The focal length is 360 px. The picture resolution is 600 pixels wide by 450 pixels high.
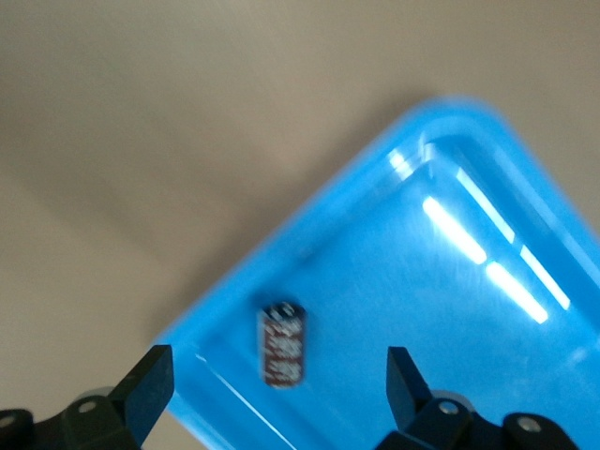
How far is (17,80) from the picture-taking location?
0.723 ft

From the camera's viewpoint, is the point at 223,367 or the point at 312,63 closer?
the point at 312,63

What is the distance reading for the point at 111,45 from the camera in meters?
0.212

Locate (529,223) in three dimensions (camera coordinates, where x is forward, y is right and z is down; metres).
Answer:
(0.206, 0.129, -0.003)

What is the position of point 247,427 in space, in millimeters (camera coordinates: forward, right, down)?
(259, -39, 142)

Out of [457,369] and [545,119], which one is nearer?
[545,119]

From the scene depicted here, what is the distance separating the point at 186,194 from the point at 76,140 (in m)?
0.077

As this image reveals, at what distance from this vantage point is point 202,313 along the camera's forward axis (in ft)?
0.694

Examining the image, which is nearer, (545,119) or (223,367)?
(545,119)

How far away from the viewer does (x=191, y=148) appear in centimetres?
22.3

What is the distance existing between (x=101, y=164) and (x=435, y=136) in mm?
202

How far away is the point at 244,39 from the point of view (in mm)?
206

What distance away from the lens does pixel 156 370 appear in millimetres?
133

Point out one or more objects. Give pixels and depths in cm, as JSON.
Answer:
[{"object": "tray", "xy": [449, 309], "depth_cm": 23.3}, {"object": "dark-brown electrolytic capacitor", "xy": [284, 344], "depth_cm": 21.0}]

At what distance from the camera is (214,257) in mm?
238

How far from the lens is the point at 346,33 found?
0.202 m

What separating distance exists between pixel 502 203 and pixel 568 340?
0.105 metres

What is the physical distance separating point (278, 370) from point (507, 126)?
7.63 inches
